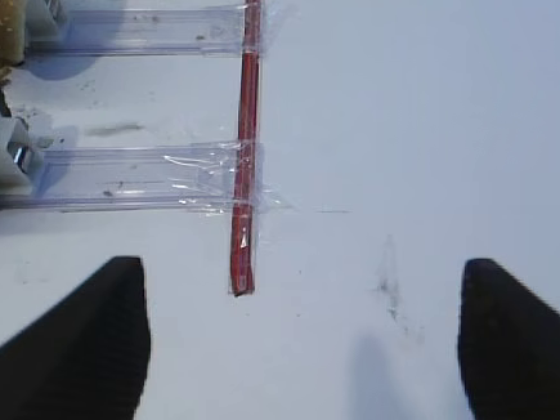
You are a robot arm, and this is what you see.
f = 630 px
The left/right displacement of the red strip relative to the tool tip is 3cm to the left.
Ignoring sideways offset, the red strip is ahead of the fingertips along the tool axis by 18cm.
